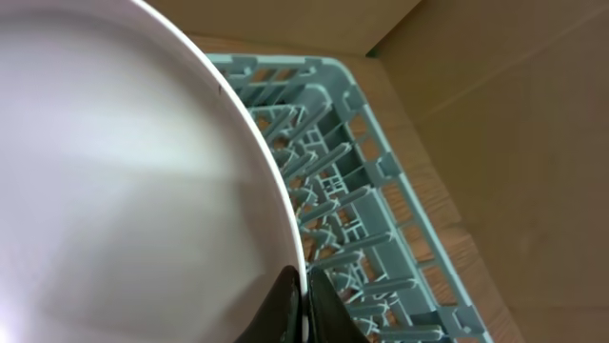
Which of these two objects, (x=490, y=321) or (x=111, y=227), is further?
(x=490, y=321)

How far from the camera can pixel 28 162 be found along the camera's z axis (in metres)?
0.119

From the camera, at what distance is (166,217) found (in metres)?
0.123

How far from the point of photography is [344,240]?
0.383 meters

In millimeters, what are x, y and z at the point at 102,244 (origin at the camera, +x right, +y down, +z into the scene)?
(-84, 31, 129)

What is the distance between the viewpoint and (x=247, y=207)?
0.113 m

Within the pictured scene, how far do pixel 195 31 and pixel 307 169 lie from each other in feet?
0.778

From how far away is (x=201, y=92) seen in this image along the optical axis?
0.349ft

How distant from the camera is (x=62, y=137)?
0.390 feet

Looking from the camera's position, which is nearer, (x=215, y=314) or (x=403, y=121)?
(x=215, y=314)

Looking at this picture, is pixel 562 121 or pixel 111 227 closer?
pixel 111 227

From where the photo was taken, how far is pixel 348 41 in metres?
0.572

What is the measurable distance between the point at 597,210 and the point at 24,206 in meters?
0.614

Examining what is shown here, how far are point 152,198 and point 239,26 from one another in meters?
0.379

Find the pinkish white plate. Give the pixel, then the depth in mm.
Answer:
[114,191], 124 mm

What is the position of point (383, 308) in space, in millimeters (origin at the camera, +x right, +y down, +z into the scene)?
(74, 125, 278)

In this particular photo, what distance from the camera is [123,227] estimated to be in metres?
0.127

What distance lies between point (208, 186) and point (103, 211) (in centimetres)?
4.9
